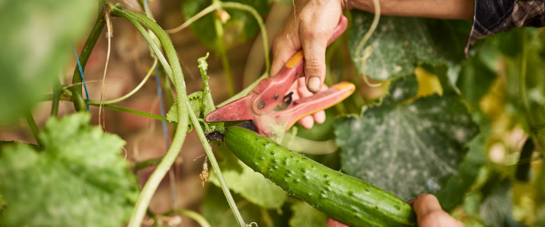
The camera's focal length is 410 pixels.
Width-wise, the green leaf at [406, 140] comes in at 152 millimetres.
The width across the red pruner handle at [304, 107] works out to 20 millimetres.
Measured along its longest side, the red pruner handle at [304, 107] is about 118 millimetres.
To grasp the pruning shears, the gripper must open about 54 millimetres.
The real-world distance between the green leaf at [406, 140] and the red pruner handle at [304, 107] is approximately 178 millimetres.
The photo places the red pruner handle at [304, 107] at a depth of 456 millimetres.
